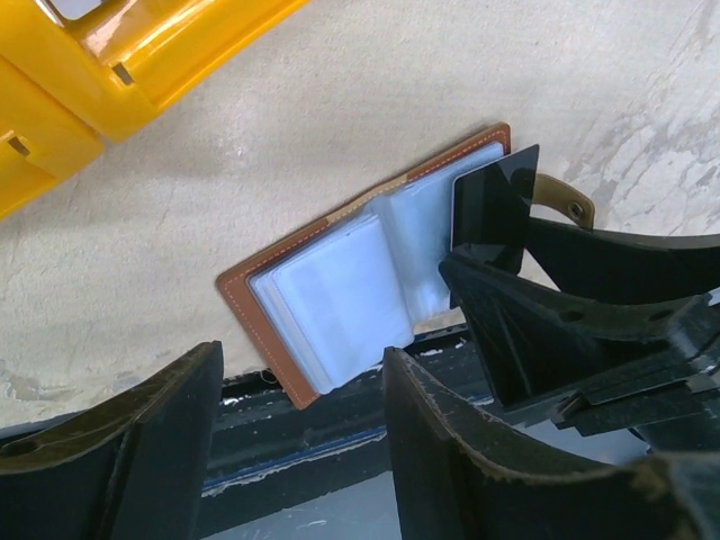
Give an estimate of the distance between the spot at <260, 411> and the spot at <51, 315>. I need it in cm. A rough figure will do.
12 centimeters

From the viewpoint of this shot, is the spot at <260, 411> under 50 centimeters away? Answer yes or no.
yes

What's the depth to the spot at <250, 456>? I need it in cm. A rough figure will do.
28 centimeters

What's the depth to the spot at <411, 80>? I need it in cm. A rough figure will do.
21 centimeters

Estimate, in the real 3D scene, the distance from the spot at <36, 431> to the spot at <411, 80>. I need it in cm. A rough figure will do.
23 centimeters

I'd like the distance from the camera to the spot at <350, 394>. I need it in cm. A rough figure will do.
30 centimeters

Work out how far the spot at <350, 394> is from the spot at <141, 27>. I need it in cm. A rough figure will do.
23 centimeters

